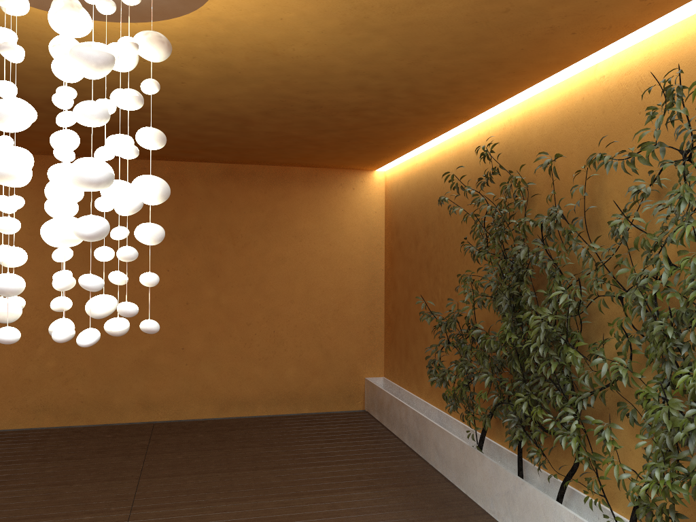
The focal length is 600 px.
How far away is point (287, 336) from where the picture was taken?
23.9 ft

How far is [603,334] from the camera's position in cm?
352

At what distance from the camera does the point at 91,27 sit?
227 centimetres

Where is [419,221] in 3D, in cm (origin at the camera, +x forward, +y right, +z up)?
(645, 76, 42)

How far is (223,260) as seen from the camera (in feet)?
23.4

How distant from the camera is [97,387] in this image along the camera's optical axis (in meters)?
6.77

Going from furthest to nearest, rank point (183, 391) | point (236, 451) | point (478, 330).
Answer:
1. point (183, 391)
2. point (236, 451)
3. point (478, 330)

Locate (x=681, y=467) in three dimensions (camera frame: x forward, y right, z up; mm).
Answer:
(2575, 1424, -881)

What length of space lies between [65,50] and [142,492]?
3.56 meters

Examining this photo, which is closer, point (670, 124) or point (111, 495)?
point (670, 124)

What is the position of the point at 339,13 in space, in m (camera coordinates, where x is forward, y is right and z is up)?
(2.91, -0.04, 1.19)

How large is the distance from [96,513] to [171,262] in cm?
323

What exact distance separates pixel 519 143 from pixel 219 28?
238 cm

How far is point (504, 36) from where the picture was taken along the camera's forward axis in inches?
125

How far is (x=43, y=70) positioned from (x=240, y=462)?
3.57 m

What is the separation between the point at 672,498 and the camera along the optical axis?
8.81 ft

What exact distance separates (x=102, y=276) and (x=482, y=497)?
470 cm

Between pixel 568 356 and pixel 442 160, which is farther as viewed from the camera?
pixel 442 160

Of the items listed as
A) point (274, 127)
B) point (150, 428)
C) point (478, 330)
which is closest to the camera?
point (478, 330)

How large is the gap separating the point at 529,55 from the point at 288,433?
4.53 metres

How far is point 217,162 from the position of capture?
7.09 m

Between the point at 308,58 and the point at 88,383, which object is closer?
the point at 308,58

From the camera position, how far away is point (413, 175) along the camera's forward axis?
662 centimetres
